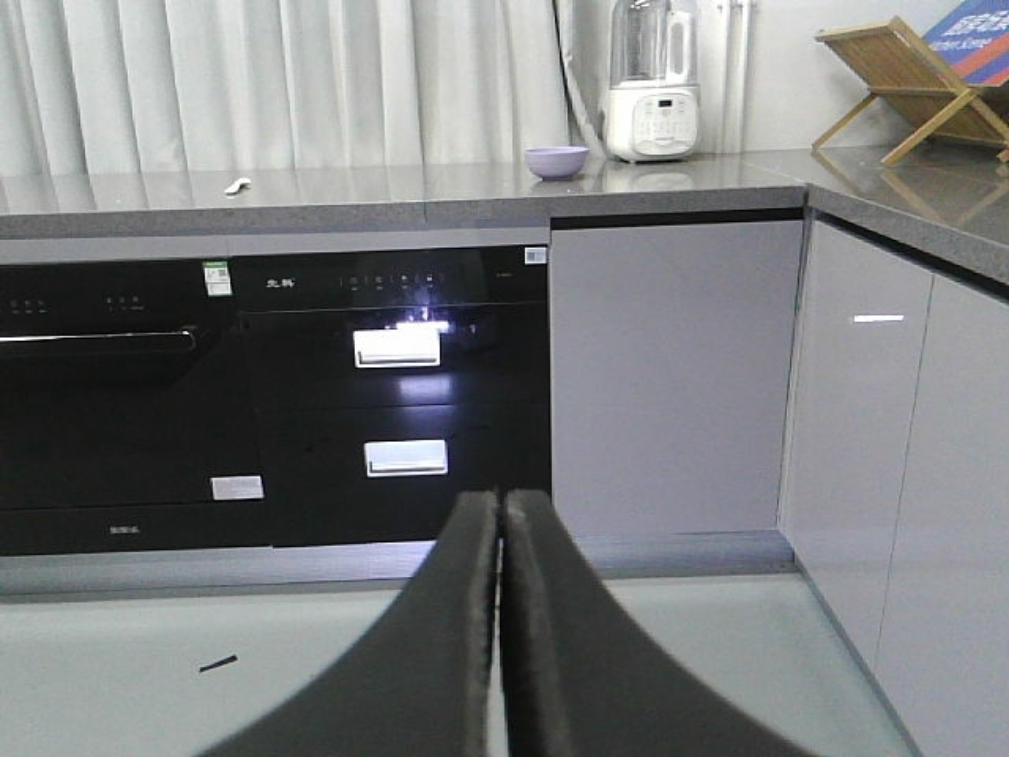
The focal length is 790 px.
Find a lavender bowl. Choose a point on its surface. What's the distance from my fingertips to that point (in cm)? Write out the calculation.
Where the fingertips would meet: at (504, 552), depth: about 12.0 cm
Lavender bowl: at (552, 164), depth: about 156.9 cm
Forward = object depth - fingertip depth = 156.9 - 12.0 = 144.9 cm
Right of the fingertips: about 9.6 cm
Down from the fingertips: about -40.7 cm
Distance = sqrt(forward^2 + right^2 + down^2) = sqrt(144.9^2 + 9.6^2 + (-40.7)^2) = 150.8 cm
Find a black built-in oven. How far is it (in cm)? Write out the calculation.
Pixel: (401, 361)
Opposite edges: (255, 402), (548, 388)
Size in pixels = sqrt((548 - 255)^2 + (402 - 388)^2) = 293 px
True size: about 57.6 cm
Distance = focal length * true size / size in pixels = 790 * 57.6 / 293 = 155.3 cm
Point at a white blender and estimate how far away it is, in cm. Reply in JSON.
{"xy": [653, 101], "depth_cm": 176.9}
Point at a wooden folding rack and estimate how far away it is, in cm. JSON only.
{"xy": [902, 70], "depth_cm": 163.8}
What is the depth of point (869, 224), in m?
1.186
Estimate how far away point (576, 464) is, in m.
1.617
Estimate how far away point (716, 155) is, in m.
1.925
